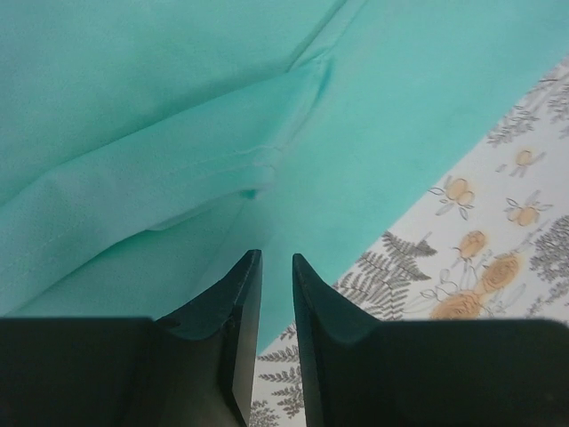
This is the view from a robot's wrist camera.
side-to-side offset of the fabric near (324, 119) from fingertips
Reply in plain English.
Answer:
The left-right offset of the fabric near (324, 119) with respect to the end effector is 2.3 cm to the right.
depth of the fabric near (324, 119)
Reply in plain English.
Answer:
Along the camera's viewing axis, the fabric near (324, 119) is 15.9 cm out.
